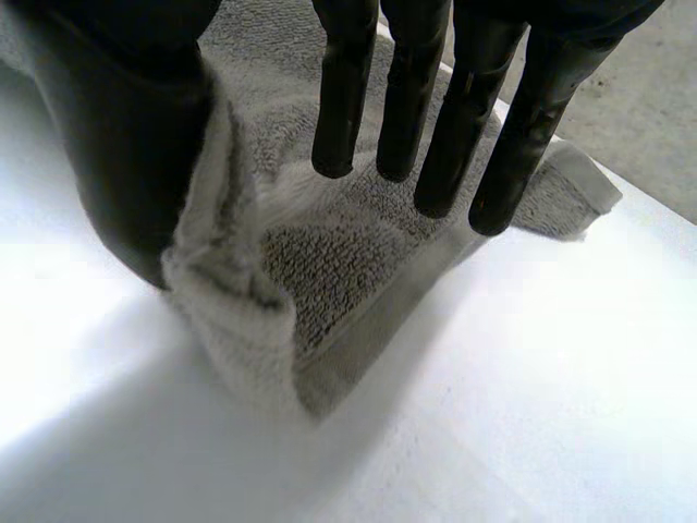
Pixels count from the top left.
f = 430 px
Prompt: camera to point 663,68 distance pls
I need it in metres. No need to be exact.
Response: 0.50 m

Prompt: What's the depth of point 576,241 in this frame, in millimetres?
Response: 418 mm

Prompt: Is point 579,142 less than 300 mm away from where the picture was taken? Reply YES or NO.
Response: NO

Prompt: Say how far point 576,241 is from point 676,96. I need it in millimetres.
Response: 251 mm

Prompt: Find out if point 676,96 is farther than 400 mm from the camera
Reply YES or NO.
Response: YES

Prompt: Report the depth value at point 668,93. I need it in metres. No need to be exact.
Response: 0.50 m

